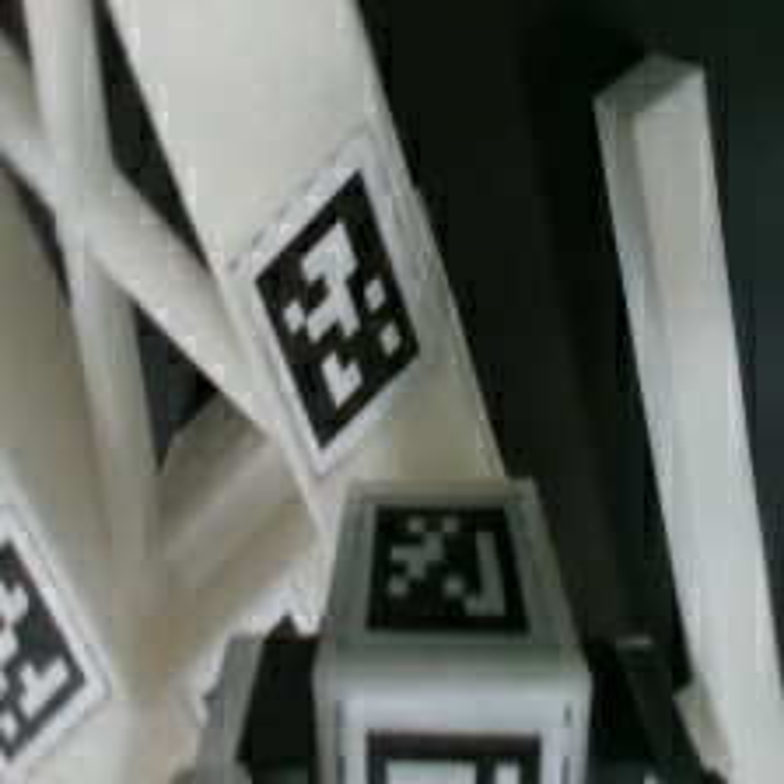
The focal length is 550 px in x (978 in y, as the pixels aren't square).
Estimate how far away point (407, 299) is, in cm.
9.2
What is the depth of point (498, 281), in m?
0.192
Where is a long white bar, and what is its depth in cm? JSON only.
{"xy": [656, 127], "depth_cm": 15.2}
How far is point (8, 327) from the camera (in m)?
0.101
